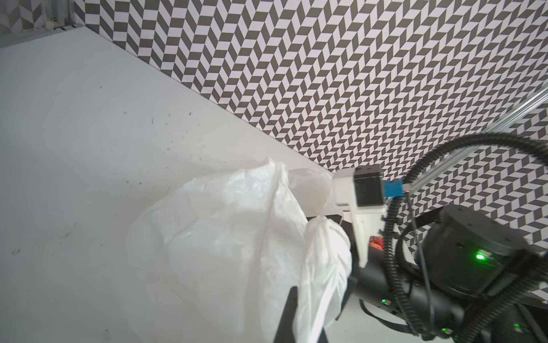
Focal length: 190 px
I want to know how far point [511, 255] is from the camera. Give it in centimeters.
15.8 centimeters
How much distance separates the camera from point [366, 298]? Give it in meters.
0.219 meters
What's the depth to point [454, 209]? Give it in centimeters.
19.2 centimeters
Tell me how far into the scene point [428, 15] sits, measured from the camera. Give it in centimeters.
48.0 centimeters
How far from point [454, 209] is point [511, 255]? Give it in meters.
0.051 meters
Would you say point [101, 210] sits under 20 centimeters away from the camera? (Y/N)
N
